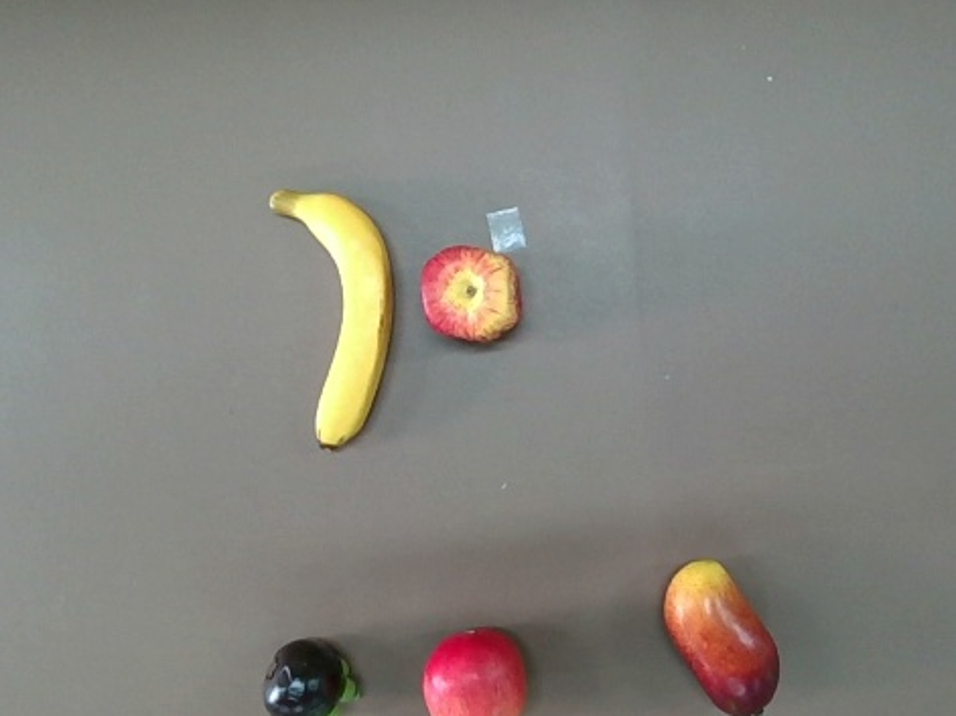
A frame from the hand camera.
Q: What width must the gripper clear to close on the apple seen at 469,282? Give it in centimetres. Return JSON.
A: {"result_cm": 6.5}
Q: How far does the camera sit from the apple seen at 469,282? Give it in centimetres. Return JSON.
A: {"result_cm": 53.0}
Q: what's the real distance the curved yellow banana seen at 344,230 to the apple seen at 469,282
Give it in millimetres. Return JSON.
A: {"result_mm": 102}
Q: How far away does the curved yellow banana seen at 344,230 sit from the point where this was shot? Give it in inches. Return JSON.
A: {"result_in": 21.8}
